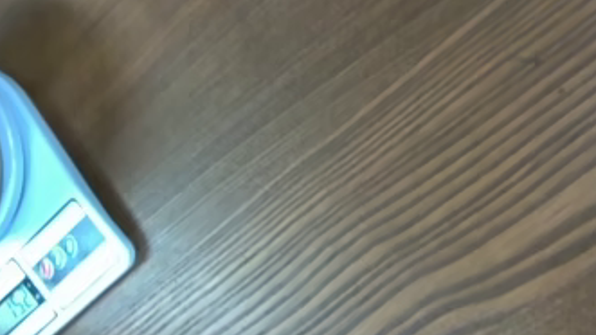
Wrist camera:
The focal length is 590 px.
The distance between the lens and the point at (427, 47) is 341 mm.
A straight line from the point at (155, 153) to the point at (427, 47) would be 195 mm long.
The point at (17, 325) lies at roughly 432 mm from the camera.
